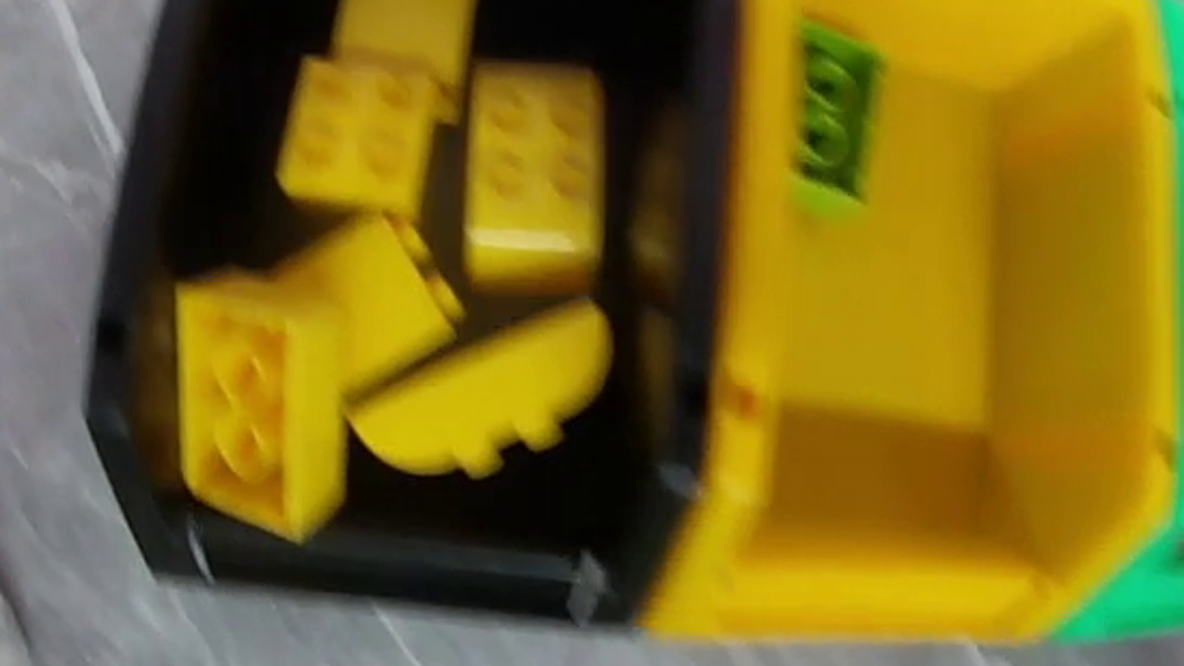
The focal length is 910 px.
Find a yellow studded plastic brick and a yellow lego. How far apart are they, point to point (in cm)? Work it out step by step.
Yellow studded plastic brick: pixel (529, 376), depth ≈ 20.8 cm
Yellow lego: pixel (533, 167), depth ≈ 22.3 cm
Difference in the image plane ≈ 5.2 cm
Depth difference = 22.3 - 20.8 = 1.5 cm
Straight-line distance = √(difference in the image plane² + depth difference²) = √(5.2² + 1.5²) = 5.4 cm
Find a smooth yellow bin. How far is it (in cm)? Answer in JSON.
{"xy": [941, 436], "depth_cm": 25.4}
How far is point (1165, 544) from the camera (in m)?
0.188
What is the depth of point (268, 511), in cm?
18.7
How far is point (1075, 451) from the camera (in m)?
0.213
